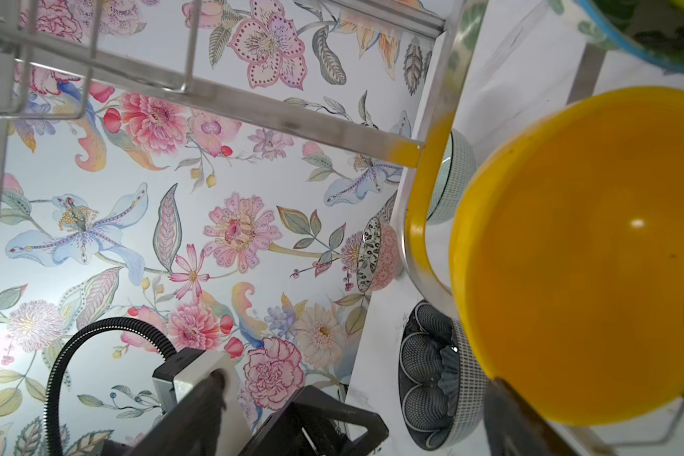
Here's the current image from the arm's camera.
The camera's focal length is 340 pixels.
Relative to my gripper, is the dish rack near column 12, row 46 on the left or the right?
Left!

Guess how far the dish rack near column 12, row 46 is from the lens. Answer in centimeters.
It's about 12.4 cm away.

Before grasping, in my camera's picture, do I need to go up or down to point straight at the dish rack near column 12, row 46?
Needs to go up.

